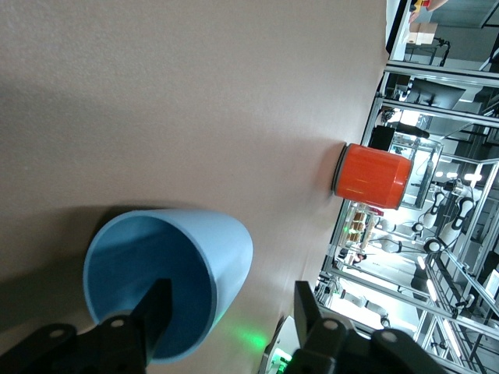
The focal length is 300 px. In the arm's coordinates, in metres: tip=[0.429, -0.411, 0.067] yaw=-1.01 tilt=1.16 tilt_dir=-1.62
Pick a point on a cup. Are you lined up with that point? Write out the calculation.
Cup: at (222, 249)
Where the gripper would land, going straight down: (141, 261)
Error right in the picture ≈ 0.014 m
Error up in the picture ≈ 0.024 m
Picture right, in the arm's axes = (cos(yaw), sin(yaw)) = (cos(-1.01), sin(-1.01)) = (0.532, -0.847)
Picture up, in the arm's axes = (-sin(yaw), cos(yaw)) = (0.847, 0.532)
Move = error right × picture right + error up × picture up = 0.014 × (0.532, -0.847) + 0.024 × (0.847, 0.532) = (0.028, 0.001) m
Target = tip + move = (0.429, -0.411) + (0.028, 0.001) = (0.457, -0.410) m
Distance to move = √(0.028² + 0.001²) = 0.028 m
Lined up (within 0.02 m)? 0.028 ≥ 0.02, so no
